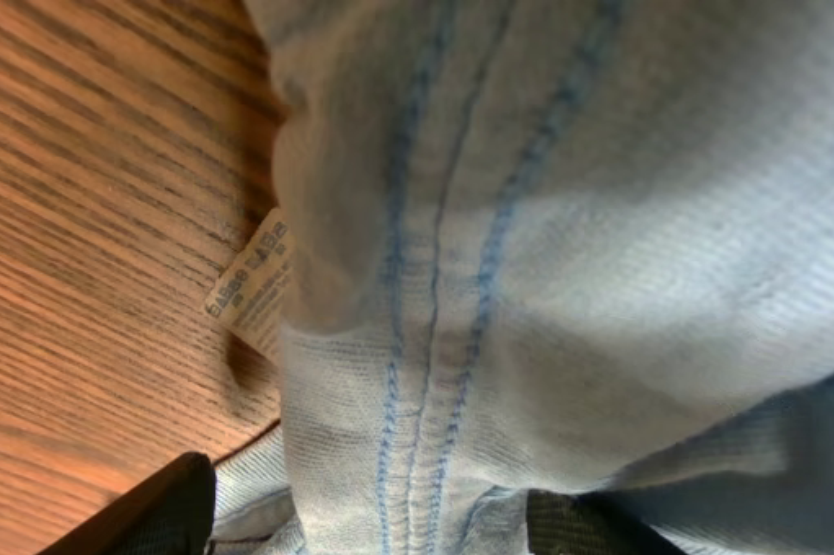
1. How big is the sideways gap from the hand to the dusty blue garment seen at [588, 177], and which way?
Close to 2.0 cm to the right.
